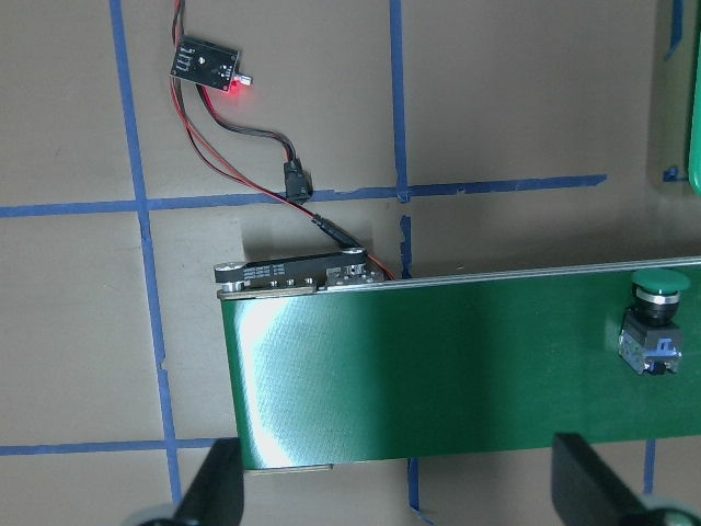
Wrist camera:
<question>Need depth of the spot at pixel (x=390, y=253) from the camera. Report lengths in cm. Tell me briefly.</question>
<answer>47.4 centimetres.</answer>
<question>At what distance from the camera does the spot at pixel (x=310, y=249) appear (cm)? Answer in a sentence.</question>
<answer>I'd estimate 47.4 centimetres.</answer>
<question>How far away does the spot at pixel (x=594, y=89) sit from the point where this was shot (cm)? Tell me briefly.</question>
<answer>Looks like 44.8 centimetres.</answer>
